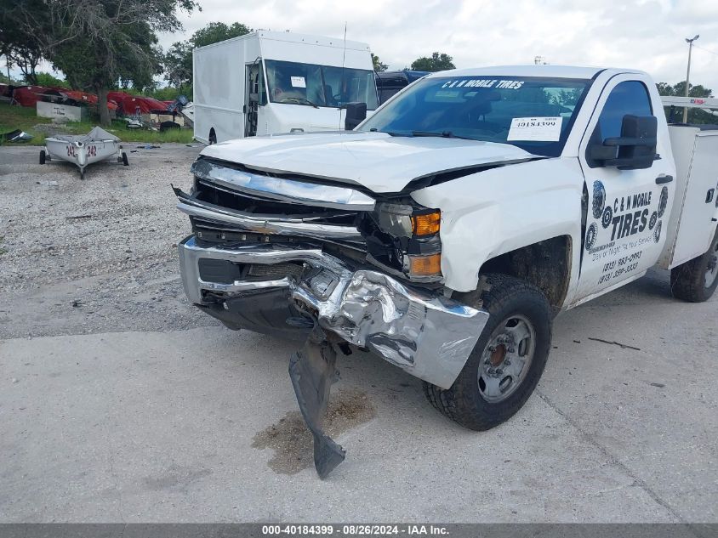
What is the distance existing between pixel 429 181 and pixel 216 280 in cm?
137

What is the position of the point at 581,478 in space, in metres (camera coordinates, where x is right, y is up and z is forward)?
(1.10, -1.04, 3.27)

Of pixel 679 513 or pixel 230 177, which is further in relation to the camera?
pixel 230 177

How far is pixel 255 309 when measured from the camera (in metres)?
3.62

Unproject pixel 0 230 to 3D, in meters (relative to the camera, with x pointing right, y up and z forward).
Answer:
(-4.36, 0.47, 8.02)

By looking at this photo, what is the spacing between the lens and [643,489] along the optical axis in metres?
3.19

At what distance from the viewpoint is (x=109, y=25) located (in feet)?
79.2

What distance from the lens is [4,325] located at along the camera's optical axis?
199 inches

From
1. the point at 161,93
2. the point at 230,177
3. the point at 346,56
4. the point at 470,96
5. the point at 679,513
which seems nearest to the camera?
the point at 679,513

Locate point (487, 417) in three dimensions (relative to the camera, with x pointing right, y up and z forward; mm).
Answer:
(701, -810, 3585)

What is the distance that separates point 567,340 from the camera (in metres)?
5.14

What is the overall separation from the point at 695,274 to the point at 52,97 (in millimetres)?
30669

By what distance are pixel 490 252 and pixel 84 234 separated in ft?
20.1

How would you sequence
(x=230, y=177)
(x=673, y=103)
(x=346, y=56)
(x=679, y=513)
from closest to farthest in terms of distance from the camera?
1. (x=679, y=513)
2. (x=230, y=177)
3. (x=673, y=103)
4. (x=346, y=56)

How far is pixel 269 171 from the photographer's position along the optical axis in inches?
139

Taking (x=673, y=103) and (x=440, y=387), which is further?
(x=673, y=103)

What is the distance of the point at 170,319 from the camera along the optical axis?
5.25 m

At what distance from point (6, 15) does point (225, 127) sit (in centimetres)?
1498

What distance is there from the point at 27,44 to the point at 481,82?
2974 cm

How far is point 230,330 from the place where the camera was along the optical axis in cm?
509

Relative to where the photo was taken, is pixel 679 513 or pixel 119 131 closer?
pixel 679 513

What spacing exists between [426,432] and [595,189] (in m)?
1.82

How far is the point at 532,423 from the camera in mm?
3820
